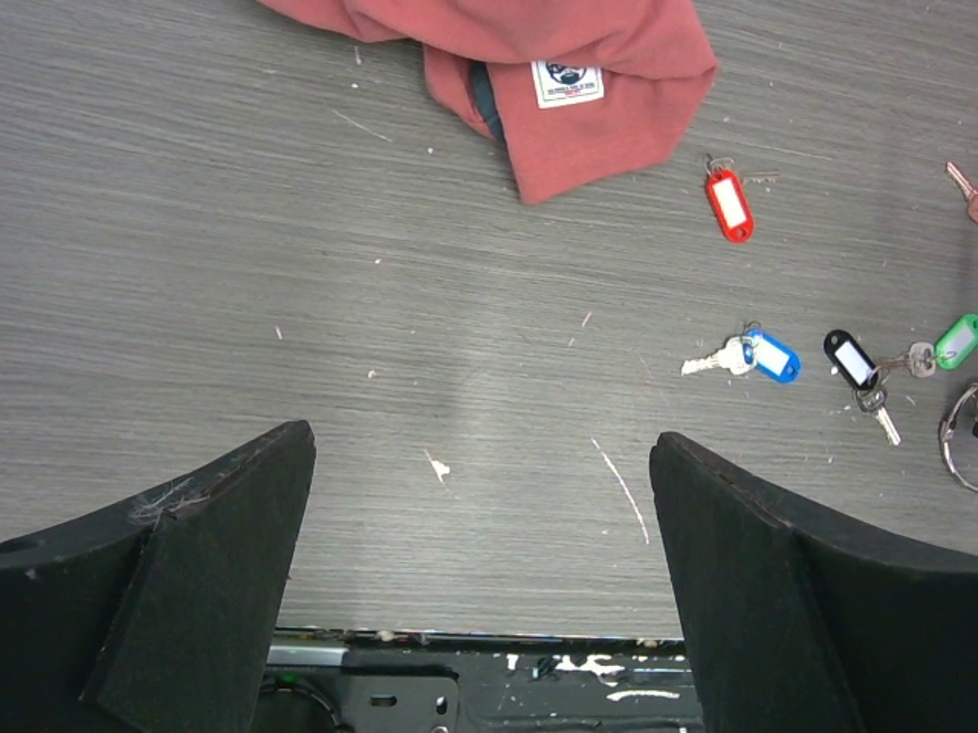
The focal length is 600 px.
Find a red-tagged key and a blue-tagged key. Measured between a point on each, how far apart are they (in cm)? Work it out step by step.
Red-tagged key: pixel (725, 191), depth ≈ 38.4 cm
Blue-tagged key: pixel (775, 359), depth ≈ 39.5 cm
Gap across the image ≈ 11.5 cm
Depth gap = 39.5 − 38.4 = 1.1 cm
Distance = √(gap across the image² + depth gap²) = √(11.5² + 1.1²) = 11.6 cm
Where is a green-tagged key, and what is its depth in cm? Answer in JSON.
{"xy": [952, 344], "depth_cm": 42.1}
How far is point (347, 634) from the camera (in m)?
0.351
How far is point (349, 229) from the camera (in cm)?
34.5
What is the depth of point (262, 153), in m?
0.335
